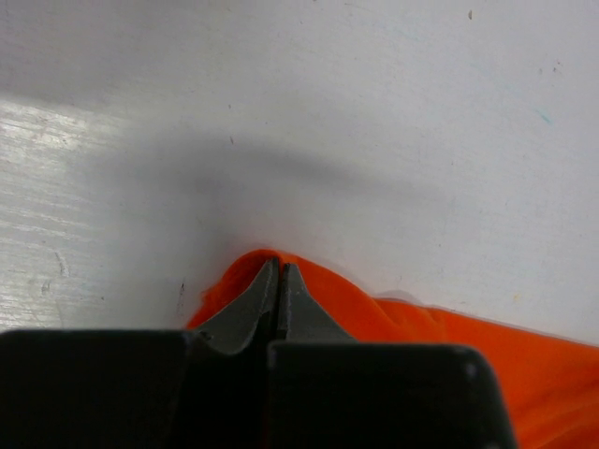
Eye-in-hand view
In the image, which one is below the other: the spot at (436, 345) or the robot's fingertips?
the spot at (436, 345)
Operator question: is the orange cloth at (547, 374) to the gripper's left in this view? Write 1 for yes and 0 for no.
0
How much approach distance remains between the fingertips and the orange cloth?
approx. 11 mm
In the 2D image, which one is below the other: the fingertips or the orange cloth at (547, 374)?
the orange cloth at (547, 374)
